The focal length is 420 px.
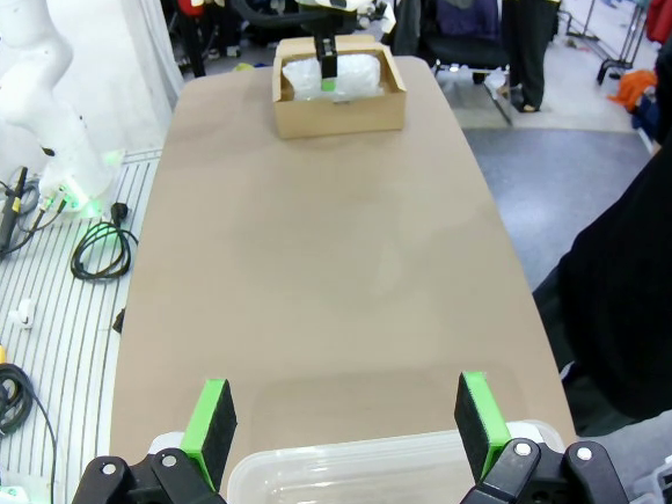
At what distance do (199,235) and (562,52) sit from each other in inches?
140.35

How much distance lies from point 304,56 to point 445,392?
2.322ft

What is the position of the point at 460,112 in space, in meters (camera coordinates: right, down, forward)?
(0.731, -0.824, 2.337)

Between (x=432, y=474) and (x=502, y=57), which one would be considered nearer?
(x=432, y=474)

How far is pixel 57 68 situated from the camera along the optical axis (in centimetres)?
67.2

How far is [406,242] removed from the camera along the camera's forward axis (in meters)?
0.631

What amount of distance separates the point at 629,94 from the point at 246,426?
125.75 inches

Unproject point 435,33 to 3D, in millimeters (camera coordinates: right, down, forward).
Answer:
(567, -1269, 2179)

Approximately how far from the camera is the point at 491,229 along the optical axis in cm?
63.8

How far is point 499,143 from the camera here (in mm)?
2188

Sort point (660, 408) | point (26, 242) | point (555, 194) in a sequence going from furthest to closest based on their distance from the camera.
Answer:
point (555, 194)
point (26, 242)
point (660, 408)

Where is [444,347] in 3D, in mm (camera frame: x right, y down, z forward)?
(140, 122, 527)

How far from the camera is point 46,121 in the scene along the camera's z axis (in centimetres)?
70.8

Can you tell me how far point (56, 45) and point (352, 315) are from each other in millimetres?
770

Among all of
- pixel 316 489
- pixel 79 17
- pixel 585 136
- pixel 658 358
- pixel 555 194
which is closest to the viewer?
pixel 316 489

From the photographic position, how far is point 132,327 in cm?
55.9

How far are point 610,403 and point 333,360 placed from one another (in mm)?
517

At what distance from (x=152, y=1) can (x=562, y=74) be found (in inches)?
111.30

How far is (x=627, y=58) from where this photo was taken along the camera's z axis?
2.727 m

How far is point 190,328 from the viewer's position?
1.825 feet

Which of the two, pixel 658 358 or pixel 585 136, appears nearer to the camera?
pixel 658 358

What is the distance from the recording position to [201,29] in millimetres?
2585

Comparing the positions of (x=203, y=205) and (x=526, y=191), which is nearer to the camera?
(x=203, y=205)
